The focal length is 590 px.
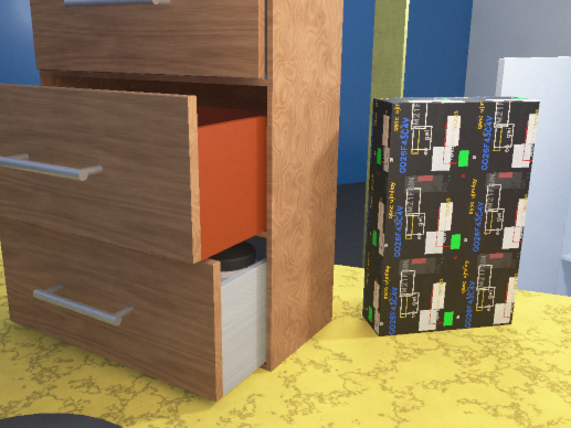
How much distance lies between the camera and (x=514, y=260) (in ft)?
2.659

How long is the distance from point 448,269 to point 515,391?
6.90 inches

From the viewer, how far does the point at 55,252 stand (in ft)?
2.358

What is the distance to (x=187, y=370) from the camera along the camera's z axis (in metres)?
0.646

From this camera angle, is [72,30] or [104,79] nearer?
[72,30]

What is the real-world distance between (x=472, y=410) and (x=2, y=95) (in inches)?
24.43

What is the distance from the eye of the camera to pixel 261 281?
681 millimetres

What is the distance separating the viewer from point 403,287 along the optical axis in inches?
30.91

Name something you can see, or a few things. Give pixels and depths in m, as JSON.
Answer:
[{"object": "box", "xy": [446, 211], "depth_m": 0.767}]

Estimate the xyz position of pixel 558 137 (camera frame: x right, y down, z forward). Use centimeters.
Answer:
(67.0, -18.8, 146.9)

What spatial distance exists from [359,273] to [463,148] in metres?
0.341

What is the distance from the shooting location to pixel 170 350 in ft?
2.140

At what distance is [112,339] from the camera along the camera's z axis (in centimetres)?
70.1

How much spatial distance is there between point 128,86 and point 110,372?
457 mm

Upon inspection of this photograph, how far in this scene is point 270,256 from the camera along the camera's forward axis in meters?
0.669

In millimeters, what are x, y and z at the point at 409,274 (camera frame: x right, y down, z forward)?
(162, 79, 781)

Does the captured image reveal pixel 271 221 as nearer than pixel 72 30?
Yes

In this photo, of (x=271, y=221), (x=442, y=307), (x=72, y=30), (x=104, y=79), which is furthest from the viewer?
(x=104, y=79)
